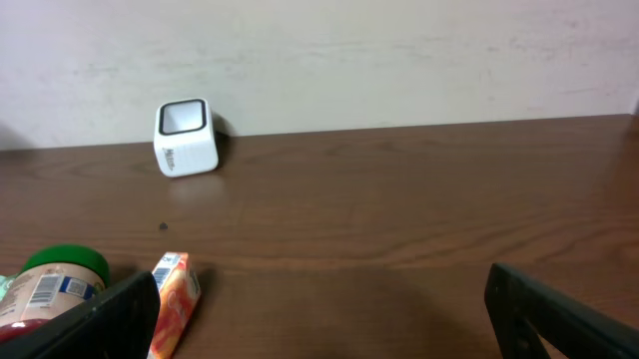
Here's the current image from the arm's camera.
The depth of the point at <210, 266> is 0.329m.
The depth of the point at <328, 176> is 0.461m.
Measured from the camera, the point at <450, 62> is 0.524m away.
